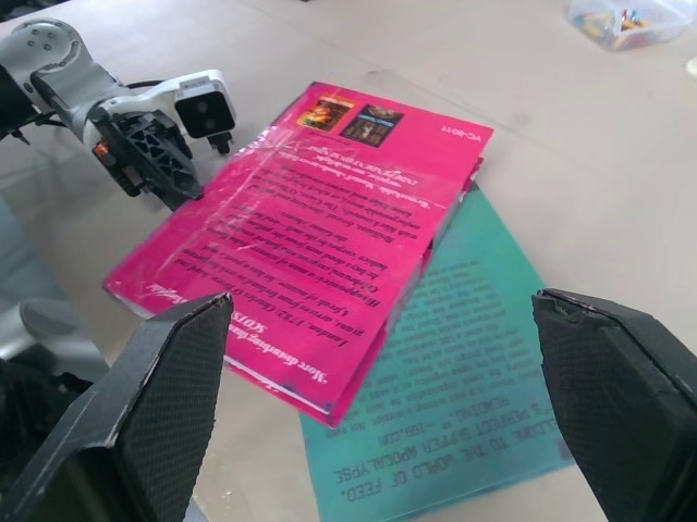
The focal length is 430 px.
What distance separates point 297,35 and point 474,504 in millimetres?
510

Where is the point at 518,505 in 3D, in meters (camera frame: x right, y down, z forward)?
(0.084, 0.119, 0.207)

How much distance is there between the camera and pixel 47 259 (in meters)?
0.336

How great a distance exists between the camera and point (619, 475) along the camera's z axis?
0.227 ft

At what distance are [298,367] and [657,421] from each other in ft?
0.543

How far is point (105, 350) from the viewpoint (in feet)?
0.960

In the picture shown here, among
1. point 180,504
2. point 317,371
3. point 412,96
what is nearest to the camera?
point 180,504

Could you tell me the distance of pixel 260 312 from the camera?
22.9cm

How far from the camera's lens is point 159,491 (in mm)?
64

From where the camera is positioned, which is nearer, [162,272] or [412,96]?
[162,272]

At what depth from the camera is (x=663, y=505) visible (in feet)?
0.201

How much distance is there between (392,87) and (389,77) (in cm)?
1.8

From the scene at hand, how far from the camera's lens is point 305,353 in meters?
0.213

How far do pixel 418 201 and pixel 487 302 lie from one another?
0.076 meters

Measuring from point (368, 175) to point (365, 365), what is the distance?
136 millimetres

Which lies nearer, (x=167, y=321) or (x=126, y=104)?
(x=167, y=321)

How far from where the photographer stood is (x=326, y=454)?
21.4cm

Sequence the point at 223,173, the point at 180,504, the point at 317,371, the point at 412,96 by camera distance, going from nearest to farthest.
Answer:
the point at 180,504 < the point at 317,371 < the point at 223,173 < the point at 412,96

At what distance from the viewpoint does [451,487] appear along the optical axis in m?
0.200

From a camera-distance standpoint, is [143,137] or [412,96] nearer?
[143,137]

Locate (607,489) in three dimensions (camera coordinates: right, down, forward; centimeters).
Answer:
(4.4, 3.9, 7.2)

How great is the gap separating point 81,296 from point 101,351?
51 millimetres

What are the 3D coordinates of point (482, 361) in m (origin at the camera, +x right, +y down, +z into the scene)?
(0.075, 0.054, 0.233)
